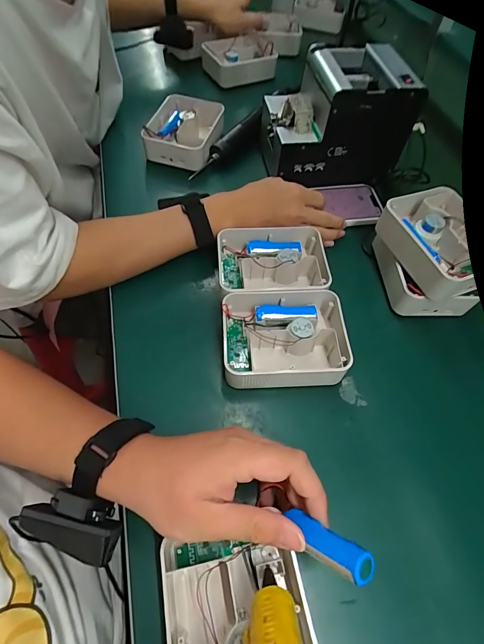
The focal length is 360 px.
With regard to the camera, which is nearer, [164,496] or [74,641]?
[164,496]

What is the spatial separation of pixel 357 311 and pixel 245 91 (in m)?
0.54

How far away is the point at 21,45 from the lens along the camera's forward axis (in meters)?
0.31

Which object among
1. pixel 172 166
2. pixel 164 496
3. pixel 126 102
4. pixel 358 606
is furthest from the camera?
pixel 126 102

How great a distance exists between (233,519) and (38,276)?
28.7 centimetres

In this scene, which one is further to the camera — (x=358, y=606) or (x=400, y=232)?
(x=400, y=232)

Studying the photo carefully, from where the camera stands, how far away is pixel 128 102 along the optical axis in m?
0.81

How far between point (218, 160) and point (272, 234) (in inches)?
7.51

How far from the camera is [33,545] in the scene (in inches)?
12.47

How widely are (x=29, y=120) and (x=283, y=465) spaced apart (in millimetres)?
349

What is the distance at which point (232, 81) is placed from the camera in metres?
0.69

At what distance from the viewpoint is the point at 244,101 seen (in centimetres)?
73.0

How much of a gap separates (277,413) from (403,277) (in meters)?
0.21

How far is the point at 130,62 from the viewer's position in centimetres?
72.3

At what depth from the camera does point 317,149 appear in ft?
1.61

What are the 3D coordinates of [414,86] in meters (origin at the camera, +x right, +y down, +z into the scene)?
(0.211, -0.288, 0.443)

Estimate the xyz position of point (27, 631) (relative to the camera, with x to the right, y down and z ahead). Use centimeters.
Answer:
(-16.0, 23.1, 27.0)

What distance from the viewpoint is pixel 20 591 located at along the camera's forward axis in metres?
0.28

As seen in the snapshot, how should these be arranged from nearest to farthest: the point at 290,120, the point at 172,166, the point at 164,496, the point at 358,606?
the point at 164,496
the point at 358,606
the point at 290,120
the point at 172,166

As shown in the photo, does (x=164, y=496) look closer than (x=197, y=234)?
Yes

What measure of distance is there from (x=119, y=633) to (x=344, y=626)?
220 mm

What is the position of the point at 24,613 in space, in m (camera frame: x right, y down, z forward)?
(-0.164, 0.220, 0.273)

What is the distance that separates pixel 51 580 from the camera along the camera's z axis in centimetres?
30.9
